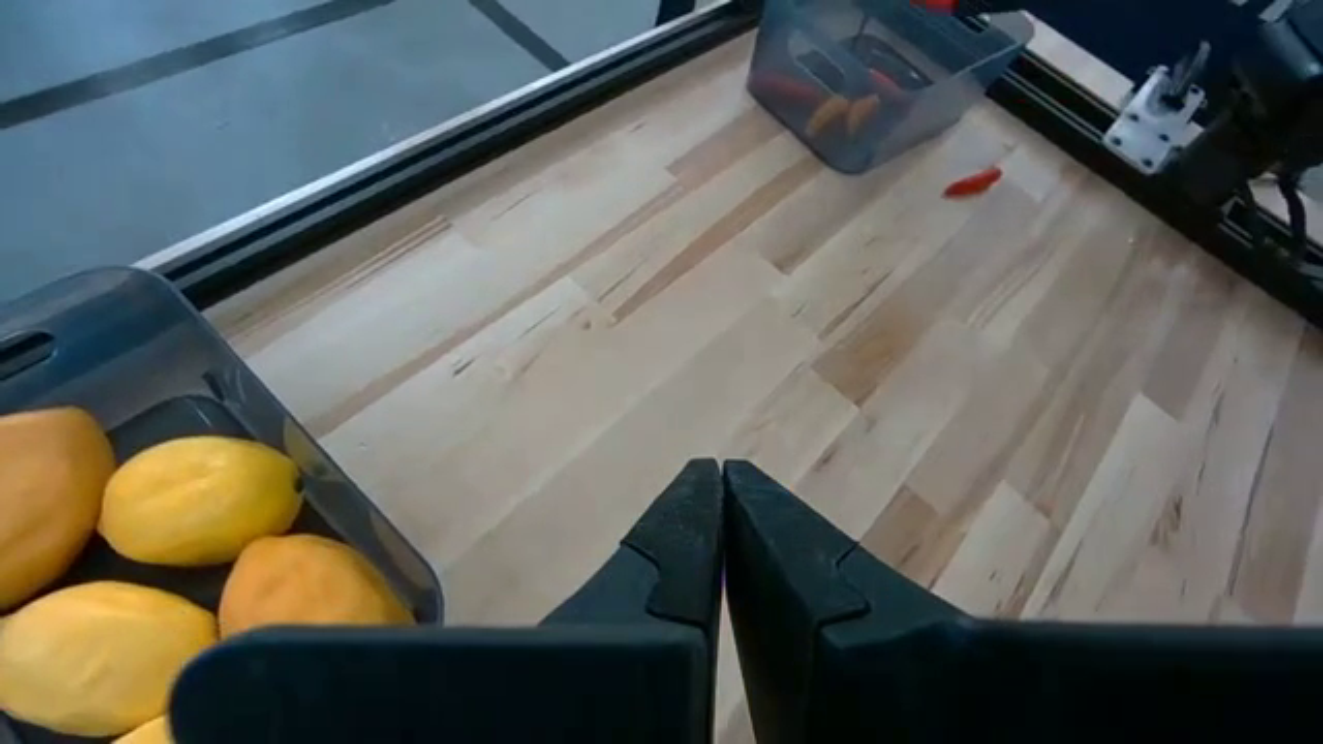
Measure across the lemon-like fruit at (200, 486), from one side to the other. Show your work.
Actual size ~ 4.9 cm
Opposite edges: (200, 437), (200, 565)
Size in pixels = 565 - 437 = 128 px
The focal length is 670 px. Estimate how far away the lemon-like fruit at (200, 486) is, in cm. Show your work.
Depth = focal length * actual size / size in pixels = 670 * 4.9 / 128 = 25.6 cm
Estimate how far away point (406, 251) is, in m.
0.381
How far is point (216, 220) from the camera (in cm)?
138.4
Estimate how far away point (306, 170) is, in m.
1.496
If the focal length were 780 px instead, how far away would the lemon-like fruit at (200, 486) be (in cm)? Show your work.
Depth = focal length * actual size / size in pixels = 780 * 4.9 / 128 = 29.9 cm
